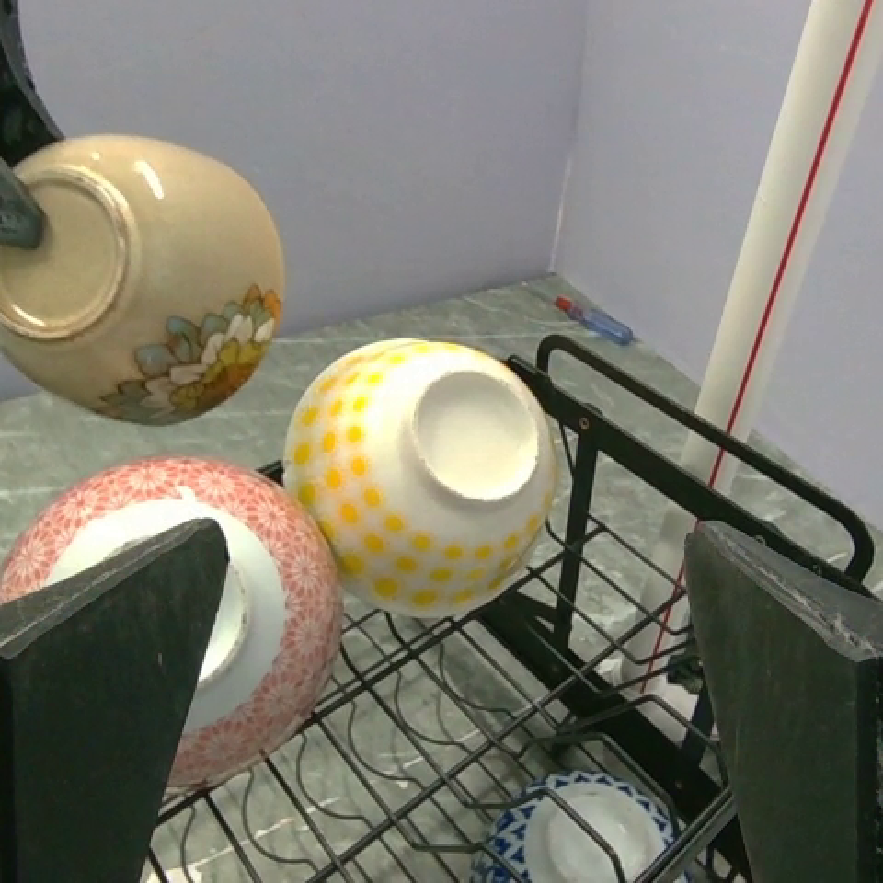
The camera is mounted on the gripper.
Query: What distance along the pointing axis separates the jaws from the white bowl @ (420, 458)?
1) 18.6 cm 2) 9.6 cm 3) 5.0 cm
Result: 2)
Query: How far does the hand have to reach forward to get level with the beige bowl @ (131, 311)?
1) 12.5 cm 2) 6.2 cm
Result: 1)
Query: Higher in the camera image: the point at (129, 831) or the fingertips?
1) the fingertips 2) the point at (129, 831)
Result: 1)
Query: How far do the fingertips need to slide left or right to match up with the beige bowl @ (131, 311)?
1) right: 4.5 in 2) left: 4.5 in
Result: 2)
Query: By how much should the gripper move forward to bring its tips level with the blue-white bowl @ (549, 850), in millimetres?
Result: 12 mm.
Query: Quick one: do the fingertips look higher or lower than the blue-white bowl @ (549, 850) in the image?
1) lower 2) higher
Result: 2)
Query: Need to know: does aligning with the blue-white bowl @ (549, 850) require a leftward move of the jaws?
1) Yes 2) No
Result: 2)
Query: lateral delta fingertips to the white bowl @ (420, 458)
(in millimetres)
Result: Left: 18 mm.
